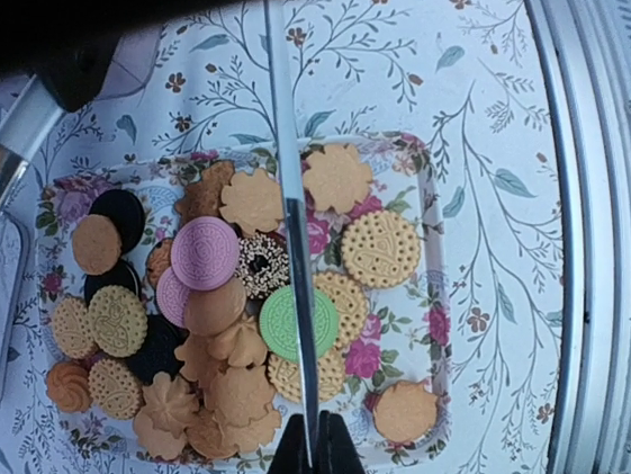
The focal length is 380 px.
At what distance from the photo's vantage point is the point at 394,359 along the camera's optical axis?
0.230 metres

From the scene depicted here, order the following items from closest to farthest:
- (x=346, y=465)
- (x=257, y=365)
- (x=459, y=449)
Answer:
(x=346, y=465), (x=257, y=365), (x=459, y=449)

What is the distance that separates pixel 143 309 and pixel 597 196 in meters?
0.325

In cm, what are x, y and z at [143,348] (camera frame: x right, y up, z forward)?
(-11.3, -7.3, 22.8)

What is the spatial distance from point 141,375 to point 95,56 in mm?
209

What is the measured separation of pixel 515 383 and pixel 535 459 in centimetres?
7.0

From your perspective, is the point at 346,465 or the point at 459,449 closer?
the point at 346,465

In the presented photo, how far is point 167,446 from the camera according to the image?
22.3 centimetres

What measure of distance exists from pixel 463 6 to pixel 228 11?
0.599 feet

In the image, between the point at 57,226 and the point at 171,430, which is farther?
the point at 57,226

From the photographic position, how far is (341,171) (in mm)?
227

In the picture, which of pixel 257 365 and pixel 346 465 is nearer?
pixel 346 465

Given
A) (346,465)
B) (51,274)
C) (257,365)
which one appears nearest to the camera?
(346,465)

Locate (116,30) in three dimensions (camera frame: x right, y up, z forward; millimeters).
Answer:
(-60, 62, 94)

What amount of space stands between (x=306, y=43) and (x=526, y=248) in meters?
0.209

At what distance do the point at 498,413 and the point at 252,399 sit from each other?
0.166 metres

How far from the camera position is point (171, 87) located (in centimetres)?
25.9

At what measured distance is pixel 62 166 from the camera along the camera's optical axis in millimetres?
264

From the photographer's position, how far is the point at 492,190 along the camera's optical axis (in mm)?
234

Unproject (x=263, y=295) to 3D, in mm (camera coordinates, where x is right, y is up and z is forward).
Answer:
(-30, -34, 222)

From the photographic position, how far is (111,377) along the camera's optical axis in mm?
233

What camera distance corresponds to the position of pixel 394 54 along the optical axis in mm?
246

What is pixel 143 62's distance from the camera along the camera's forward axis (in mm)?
250
